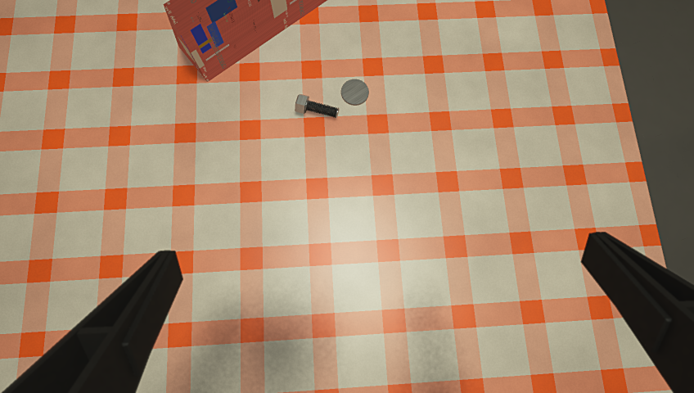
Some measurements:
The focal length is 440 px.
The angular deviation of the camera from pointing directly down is 14 degrees.
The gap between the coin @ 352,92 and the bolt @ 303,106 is 1.0 cm.
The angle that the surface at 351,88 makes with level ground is 0 degrees.
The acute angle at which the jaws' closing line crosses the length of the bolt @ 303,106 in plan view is 17 degrees.
